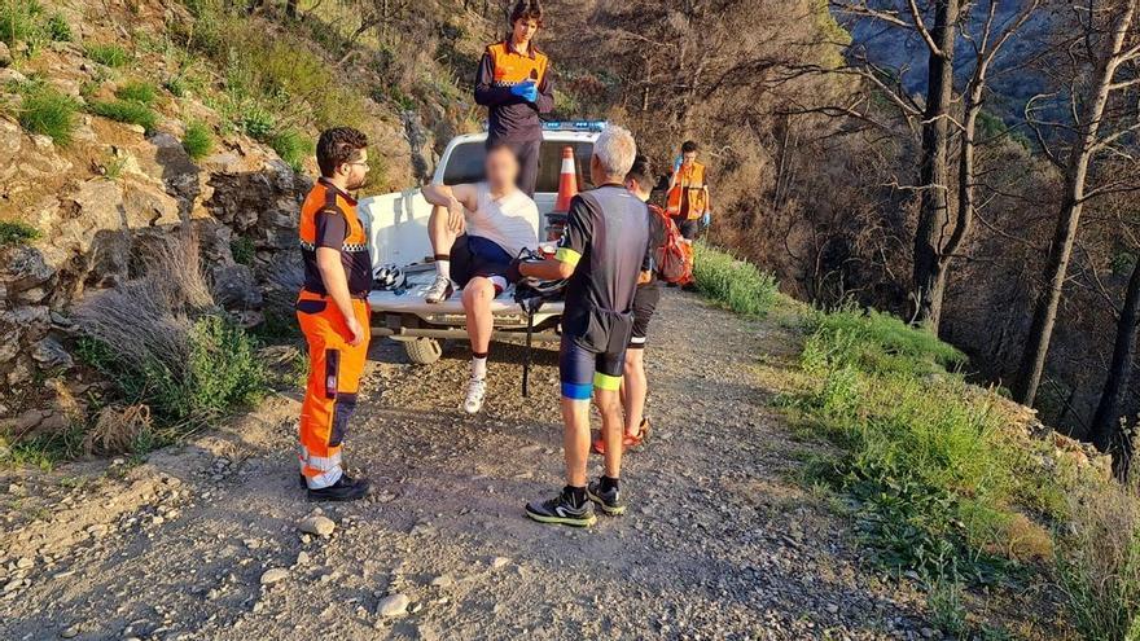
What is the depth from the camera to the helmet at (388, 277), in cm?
510.2
